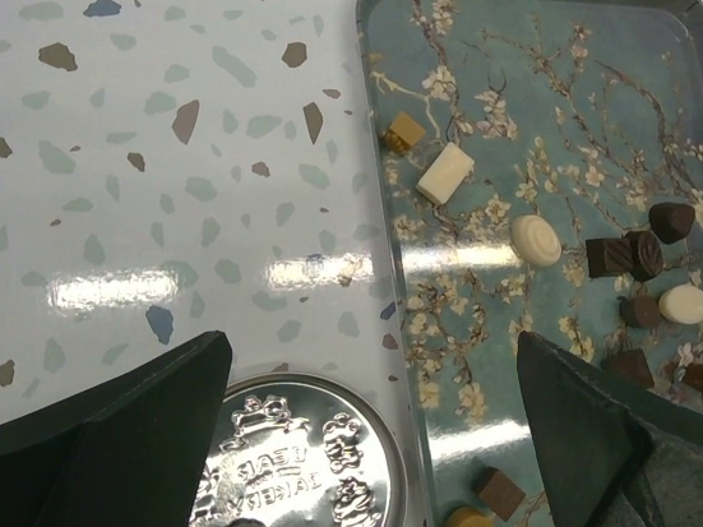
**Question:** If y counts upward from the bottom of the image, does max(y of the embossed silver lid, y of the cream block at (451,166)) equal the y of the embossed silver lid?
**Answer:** No.

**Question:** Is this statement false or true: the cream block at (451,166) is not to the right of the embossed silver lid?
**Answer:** False.

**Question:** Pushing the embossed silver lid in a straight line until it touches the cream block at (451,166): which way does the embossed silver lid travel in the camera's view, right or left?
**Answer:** Right.

